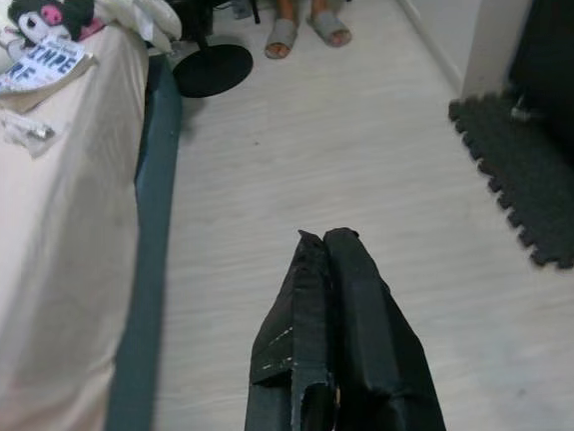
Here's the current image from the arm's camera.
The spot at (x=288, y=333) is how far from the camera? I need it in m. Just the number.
0.069
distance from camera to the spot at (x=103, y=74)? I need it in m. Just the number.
0.890
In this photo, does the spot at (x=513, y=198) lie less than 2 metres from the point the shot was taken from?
Yes
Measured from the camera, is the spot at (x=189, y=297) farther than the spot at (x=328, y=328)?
Yes
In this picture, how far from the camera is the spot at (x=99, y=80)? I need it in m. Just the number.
0.873
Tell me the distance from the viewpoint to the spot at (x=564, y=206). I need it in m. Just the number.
0.924
